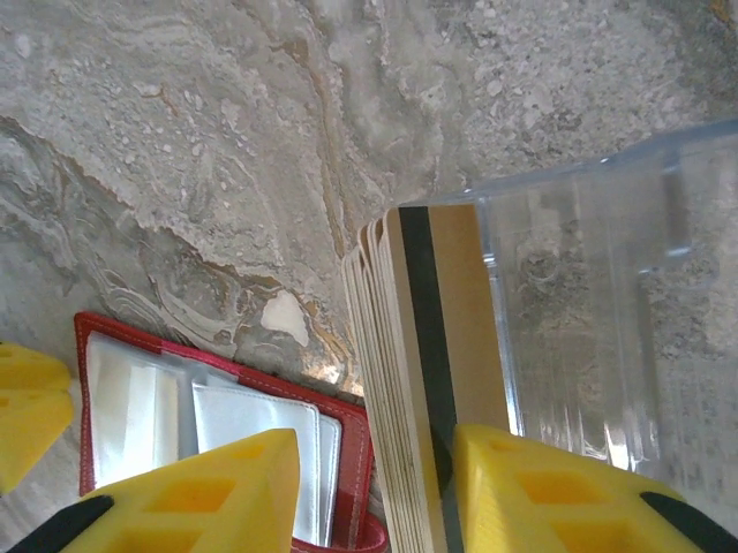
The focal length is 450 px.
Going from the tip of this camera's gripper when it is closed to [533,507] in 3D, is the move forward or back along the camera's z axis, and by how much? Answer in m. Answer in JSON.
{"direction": "back", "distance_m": 0.033}

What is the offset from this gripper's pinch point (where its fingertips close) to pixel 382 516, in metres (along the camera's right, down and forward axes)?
(0.003, 0.051, 0.068)

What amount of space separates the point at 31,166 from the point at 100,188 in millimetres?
52

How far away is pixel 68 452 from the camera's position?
0.248m

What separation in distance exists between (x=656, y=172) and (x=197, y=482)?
119mm

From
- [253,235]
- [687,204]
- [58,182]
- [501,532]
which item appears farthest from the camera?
[58,182]

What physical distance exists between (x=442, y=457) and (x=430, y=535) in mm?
15

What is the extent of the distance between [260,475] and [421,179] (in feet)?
0.308

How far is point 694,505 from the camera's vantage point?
0.385 ft

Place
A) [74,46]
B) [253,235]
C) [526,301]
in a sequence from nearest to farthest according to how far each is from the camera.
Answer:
[526,301], [253,235], [74,46]

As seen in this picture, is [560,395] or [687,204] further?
[560,395]

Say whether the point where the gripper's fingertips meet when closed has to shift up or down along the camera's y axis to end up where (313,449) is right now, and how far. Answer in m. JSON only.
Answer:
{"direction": "down", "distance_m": 0.027}

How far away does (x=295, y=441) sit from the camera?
9.1 cm

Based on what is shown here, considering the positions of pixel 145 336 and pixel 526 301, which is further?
pixel 145 336

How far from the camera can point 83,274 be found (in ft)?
0.703

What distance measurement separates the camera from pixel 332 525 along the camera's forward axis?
165 mm

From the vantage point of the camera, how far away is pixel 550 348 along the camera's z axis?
126mm

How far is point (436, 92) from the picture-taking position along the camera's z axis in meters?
0.128

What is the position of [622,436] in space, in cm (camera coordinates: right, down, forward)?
(6.9, 4.4, 12.2)

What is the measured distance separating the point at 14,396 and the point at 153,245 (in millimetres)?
86

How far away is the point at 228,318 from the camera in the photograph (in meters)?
0.178

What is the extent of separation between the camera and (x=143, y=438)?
7.60 inches

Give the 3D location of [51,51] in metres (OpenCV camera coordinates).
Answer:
(-0.141, -0.100, 0.197)

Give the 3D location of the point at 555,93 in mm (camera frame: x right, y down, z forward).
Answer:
(48, -47, 115)

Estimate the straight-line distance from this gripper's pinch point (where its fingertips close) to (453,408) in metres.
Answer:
0.018

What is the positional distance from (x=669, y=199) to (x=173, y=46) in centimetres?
17.1

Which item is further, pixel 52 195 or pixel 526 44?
pixel 52 195
